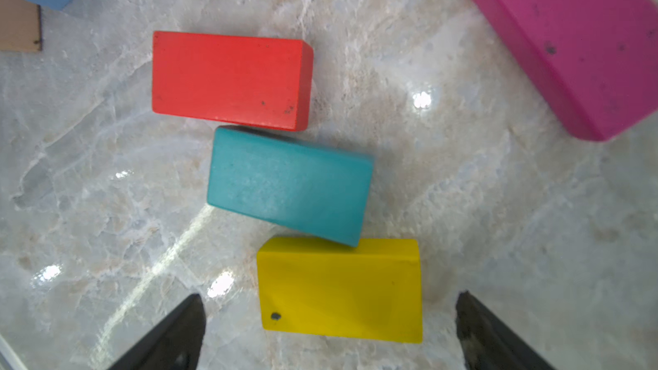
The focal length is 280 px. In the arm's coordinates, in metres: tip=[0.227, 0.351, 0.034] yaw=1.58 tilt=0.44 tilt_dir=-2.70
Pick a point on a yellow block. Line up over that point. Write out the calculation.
Yellow block: at (340, 290)
Spot straight below the gripper: (339, 297)
Offset right in the picture ~ 0.000 m
Offset up in the picture ~ 0.002 m
Picture right, in the arm's axes = (cos(yaw), sin(yaw)) = (cos(1.58), sin(1.58)) = (-0.009, 1.000)
Picture up, in the arm's axes = (-sin(yaw), cos(yaw)) = (-1.000, -0.009)
Move = offset right * picture right + offset up * picture up = 0.000 * (-0.009, 1.000) + 0.002 * (-1.000, -0.009) = (-0.002, 0.000) m
Target = tip + move = (0.227, 0.351) + (-0.002, 0.000) = (0.225, 0.351) m
Length of the move = sqrt((-0.002)**2 + 0.000**2) = 0.002 m
Lined up to begin with (within 0.02 m)? 0.002 < 0.02, so yes
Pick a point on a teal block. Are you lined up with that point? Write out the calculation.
Teal block: at (290, 185)
Spot straight below the gripper: (339, 297)
Offset right in the picture ~ -0.019 m
Offset up in the picture ~ 0.038 m
Picture right, in the arm's axes = (cos(yaw), sin(yaw)) = (cos(1.58), sin(1.58)) = (-0.009, 1.000)
Picture up, in the arm's axes = (-sin(yaw), cos(yaw)) = (-1.000, -0.009)
Move = offset right * picture right + offset up * picture up = -0.019 * (-0.009, 1.000) + 0.038 * (-1.000, -0.009) = (-0.038, -0.019) m
Target = tip + move = (0.227, 0.351) + (-0.038, -0.019) = (0.189, 0.332) m
Length of the move = sqrt((-0.038)**2 + (-0.019)**2) = 0.042 m
Lined up (within 0.02 m)? 0.042 >= 0.02, so no
